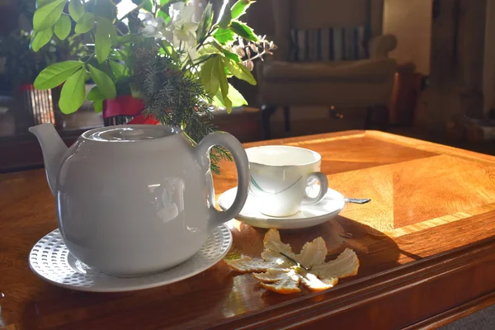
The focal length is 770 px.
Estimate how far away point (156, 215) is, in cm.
71.1
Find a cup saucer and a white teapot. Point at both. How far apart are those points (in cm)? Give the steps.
Cup saucer: pixel (96, 281), depth ≈ 72.6 cm
White teapot: pixel (136, 195), depth ≈ 70.5 cm
Offset in the image plane ≈ 9.1 cm
Depth offset = 72.6 - 70.5 = 2.1 cm
Straight-line distance = √(offset in the image plane² + depth offset²) = √(9.1² + 2.1²) = 9.3 cm
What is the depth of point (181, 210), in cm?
72.6
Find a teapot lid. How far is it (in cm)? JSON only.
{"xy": [129, 133], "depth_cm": 75.4}
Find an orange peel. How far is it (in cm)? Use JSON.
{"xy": [296, 265], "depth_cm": 78.2}
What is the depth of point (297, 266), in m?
0.779
